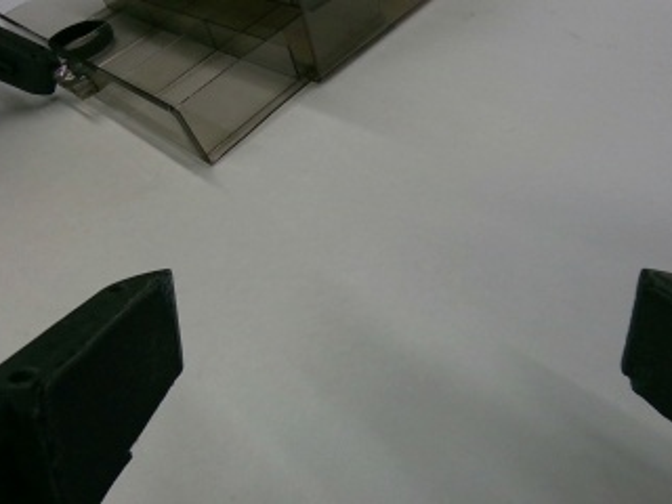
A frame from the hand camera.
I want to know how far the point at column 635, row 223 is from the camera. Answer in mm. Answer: 142 mm
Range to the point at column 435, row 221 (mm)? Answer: 161 mm
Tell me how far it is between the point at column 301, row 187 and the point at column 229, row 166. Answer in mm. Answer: 39 mm
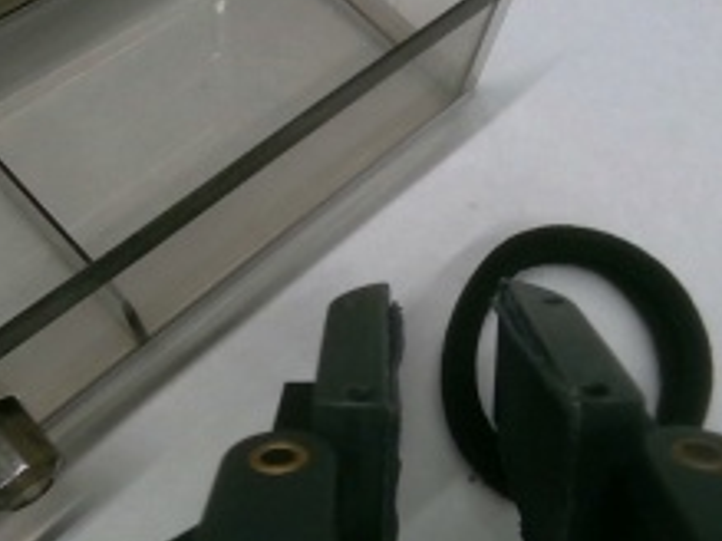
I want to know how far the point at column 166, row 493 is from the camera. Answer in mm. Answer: 103 mm
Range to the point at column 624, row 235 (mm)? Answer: 130 mm
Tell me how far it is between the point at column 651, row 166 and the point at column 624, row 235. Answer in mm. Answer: 17 mm
